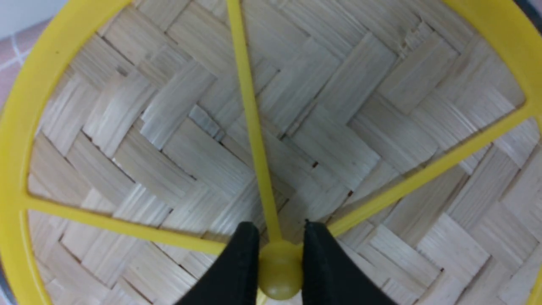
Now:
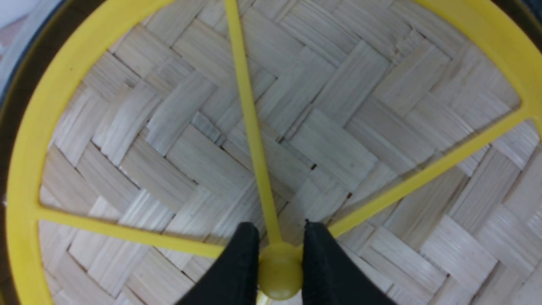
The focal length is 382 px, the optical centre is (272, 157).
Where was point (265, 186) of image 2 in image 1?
moved
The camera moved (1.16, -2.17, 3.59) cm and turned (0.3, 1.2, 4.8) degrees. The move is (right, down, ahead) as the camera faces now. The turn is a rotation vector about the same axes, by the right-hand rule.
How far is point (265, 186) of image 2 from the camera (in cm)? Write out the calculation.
In image 1: it moved, so can't triangulate
Estimated depth ≈ 13.4 cm
